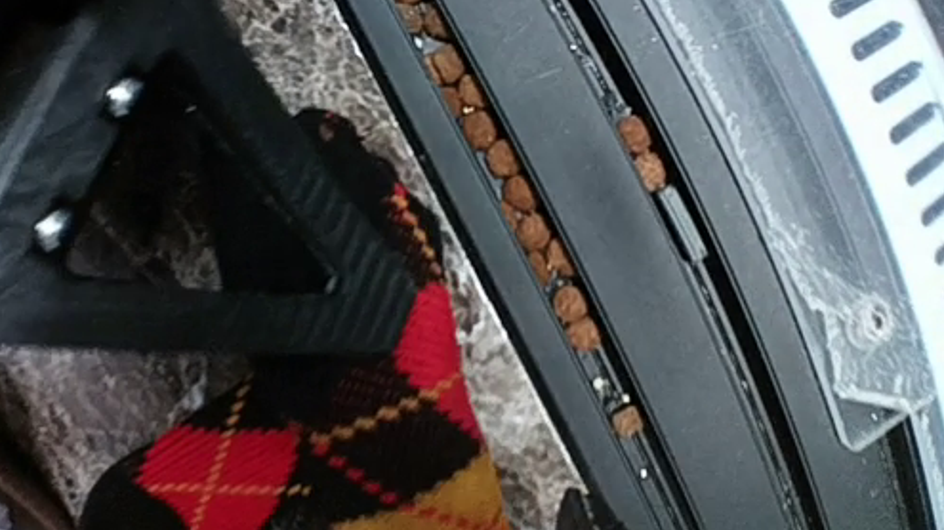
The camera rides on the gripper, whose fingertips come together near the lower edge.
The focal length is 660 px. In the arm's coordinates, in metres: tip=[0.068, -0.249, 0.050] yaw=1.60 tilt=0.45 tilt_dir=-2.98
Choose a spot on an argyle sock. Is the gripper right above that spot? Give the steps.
Argyle sock: at (361, 450)
Where the gripper would land: (449, 446)
Gap right in the image ≈ -0.018 m
Gap up in the image ≈ -0.001 m
Image right, in the arm's axes = (cos(yaw), sin(yaw)) = (cos(1.60), sin(1.60)) = (-0.029, 1.000)
Image up, in the arm's axes = (-sin(yaw), cos(yaw)) = (-1.000, -0.029)
Move = gap right × image right + gap up × image up = -0.018 × (-0.029, 1.000) + (-0.001) × (-1.000, -0.029) = (0.002, -0.018) m
New position = tip + move = (0.068, -0.249) + (0.002, -0.018) = (0.070, -0.267) m
Length of the move = √(0.002² + (-0.018)²) = 0.018 m
Lined up (within 0.02 m)? 0.018 < 0.02, so yes
